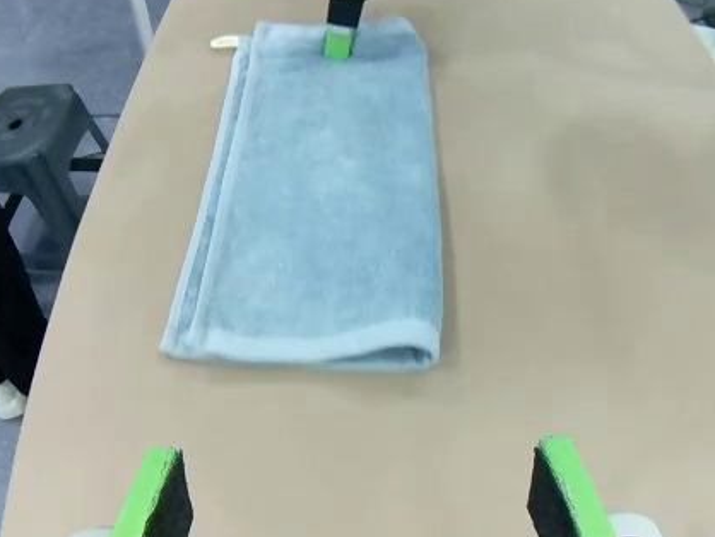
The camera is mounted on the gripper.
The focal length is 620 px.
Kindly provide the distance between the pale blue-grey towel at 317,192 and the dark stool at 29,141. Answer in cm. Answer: 101.4cm
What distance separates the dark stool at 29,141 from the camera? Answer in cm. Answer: 117.2cm
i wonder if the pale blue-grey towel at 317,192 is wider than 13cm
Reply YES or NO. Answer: YES
